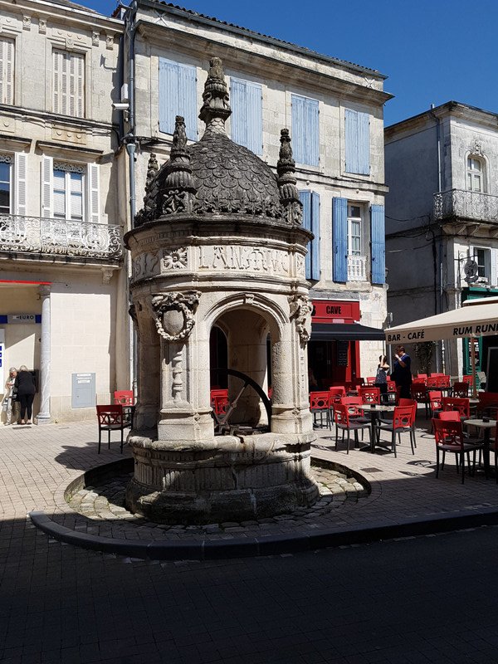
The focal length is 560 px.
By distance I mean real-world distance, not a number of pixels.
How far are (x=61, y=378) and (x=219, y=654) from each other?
1306 cm

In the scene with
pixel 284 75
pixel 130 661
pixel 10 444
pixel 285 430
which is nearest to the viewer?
pixel 130 661

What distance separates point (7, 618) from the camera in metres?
4.20

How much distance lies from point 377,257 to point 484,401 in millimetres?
9555

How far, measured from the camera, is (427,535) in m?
6.01

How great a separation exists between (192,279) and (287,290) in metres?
1.30

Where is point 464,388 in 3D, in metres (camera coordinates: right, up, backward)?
(5.49, -1.43, -14.34)

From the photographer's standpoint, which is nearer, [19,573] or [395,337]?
[19,573]

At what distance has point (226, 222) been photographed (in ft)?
22.4

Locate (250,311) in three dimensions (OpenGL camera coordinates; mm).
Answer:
(20, 329, -9117)

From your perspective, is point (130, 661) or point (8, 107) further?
point (8, 107)

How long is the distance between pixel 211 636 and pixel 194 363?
3391 millimetres

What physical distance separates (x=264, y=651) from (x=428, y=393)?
10621mm

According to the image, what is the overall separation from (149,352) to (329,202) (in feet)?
42.7

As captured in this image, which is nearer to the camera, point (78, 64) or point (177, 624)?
point (177, 624)

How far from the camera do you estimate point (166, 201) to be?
6.93 metres

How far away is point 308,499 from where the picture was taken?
7078mm

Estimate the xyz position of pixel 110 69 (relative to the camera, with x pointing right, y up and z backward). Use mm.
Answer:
(-4072, 7741, -16594)

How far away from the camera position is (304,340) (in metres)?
7.46

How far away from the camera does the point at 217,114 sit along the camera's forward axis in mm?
8133

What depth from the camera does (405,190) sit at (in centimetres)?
2481

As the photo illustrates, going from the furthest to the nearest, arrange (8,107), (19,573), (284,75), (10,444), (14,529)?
(284,75) > (8,107) > (10,444) > (14,529) > (19,573)

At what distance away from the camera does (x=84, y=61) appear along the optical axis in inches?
651
